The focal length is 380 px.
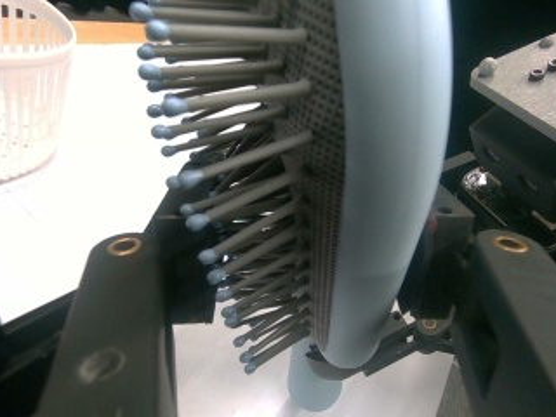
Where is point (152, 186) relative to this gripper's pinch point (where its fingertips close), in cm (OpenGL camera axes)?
(-10.8, 1.3, -20.2)

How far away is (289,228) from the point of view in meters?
0.081

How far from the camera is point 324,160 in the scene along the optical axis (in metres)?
0.068

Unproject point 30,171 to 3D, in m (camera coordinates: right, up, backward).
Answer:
(-0.178, 0.027, -0.270)

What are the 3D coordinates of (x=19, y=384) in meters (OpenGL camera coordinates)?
(-0.043, -0.029, -0.062)

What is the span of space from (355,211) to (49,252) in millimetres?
227

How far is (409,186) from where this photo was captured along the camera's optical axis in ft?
0.206

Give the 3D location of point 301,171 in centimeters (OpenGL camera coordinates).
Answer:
(0.5, 0.7, -7.5)

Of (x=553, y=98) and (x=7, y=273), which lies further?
(x=7, y=273)

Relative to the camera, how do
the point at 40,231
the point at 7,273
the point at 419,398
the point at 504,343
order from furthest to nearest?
1. the point at 419,398
2. the point at 40,231
3. the point at 7,273
4. the point at 504,343

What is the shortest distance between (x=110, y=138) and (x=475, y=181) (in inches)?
11.50

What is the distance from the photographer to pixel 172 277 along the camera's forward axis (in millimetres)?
82

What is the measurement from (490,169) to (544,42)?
0.052m

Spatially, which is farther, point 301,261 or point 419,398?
point 419,398

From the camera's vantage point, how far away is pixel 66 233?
0.246 metres

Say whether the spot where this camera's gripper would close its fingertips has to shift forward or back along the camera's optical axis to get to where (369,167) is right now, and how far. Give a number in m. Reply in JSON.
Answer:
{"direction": "back", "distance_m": 0.046}

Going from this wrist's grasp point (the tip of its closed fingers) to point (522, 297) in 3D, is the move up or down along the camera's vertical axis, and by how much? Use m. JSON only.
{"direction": "down", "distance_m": 0.019}

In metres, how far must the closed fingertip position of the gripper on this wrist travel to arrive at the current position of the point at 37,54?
0.193

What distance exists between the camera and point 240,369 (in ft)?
0.748

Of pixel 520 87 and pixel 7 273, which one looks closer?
pixel 520 87

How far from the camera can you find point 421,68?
0.054 m

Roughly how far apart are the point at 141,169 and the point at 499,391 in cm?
30.7

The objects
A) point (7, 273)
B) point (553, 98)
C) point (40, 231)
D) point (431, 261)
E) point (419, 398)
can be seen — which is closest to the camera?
point (431, 261)

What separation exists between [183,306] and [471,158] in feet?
0.510

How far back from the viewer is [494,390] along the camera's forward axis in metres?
0.065

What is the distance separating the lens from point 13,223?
23.6cm

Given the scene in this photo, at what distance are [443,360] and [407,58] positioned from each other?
30.1 cm
